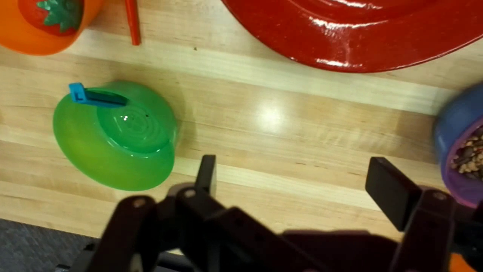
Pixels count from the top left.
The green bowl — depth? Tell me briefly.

Approximately 31.5 centimetres.

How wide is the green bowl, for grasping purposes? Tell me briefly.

Close to 11.8 centimetres.

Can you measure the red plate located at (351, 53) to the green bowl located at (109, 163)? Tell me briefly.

Roughly 27.2 centimetres.

